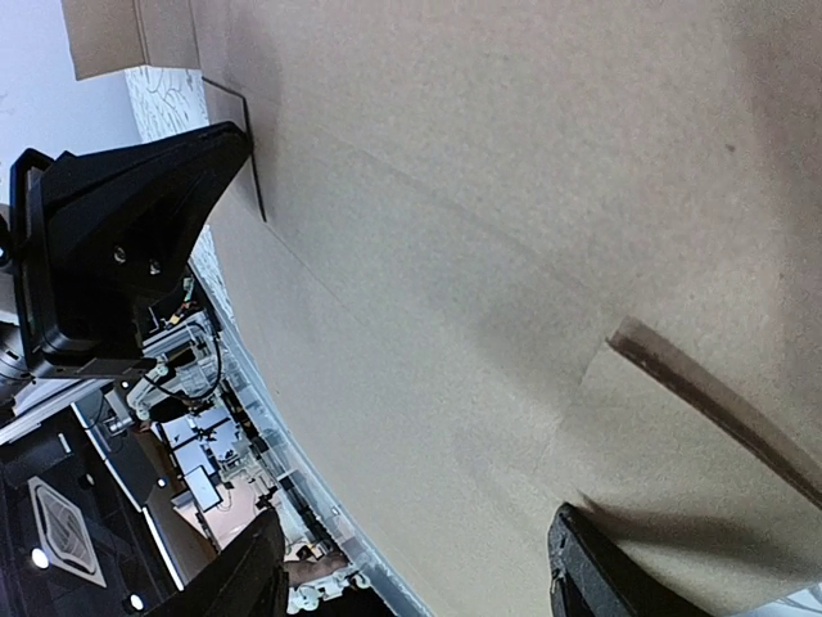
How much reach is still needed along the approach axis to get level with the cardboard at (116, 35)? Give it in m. 0.165 metres.
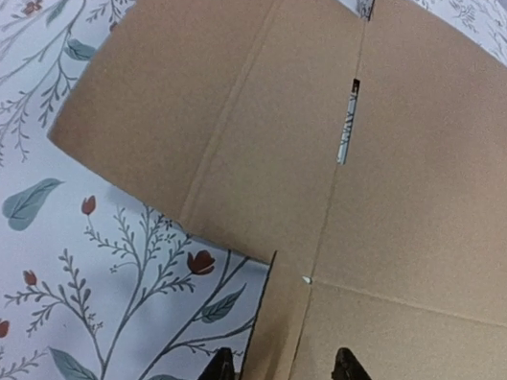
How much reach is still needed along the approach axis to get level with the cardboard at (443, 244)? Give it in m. 0.084 metres.
